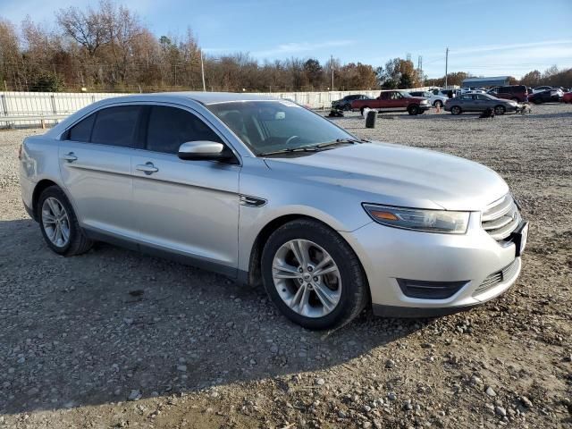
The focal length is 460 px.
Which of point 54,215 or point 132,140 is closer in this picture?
point 132,140

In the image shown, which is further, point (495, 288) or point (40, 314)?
point (40, 314)

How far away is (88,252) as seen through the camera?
5141mm

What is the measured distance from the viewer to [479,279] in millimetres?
2908

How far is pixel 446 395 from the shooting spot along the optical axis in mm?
2613

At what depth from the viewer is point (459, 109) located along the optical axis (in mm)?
31219

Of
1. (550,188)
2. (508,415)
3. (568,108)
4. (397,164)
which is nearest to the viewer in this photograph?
(508,415)

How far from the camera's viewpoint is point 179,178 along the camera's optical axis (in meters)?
3.75

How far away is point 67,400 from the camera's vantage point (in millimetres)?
2697

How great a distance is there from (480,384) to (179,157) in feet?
8.61

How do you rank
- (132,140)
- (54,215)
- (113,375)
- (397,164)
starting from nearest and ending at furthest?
(113,375) → (397,164) → (132,140) → (54,215)

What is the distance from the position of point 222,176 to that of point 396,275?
4.92 ft

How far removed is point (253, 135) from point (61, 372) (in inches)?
86.7

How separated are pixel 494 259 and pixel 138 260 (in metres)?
3.49

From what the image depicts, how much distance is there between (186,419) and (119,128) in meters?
2.93

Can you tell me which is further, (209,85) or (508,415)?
(209,85)

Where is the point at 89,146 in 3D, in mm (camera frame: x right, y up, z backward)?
(-1956, 682, -4605)

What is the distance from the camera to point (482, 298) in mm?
2982

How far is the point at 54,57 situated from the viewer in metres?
44.8

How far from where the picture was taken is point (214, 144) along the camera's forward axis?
3484 mm

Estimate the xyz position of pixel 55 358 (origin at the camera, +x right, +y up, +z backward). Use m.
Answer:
(-1.55, -0.97, -3.10)

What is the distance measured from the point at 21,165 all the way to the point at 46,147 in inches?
25.8

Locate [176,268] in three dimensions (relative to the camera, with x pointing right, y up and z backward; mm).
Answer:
(-1092, -539, -4605)
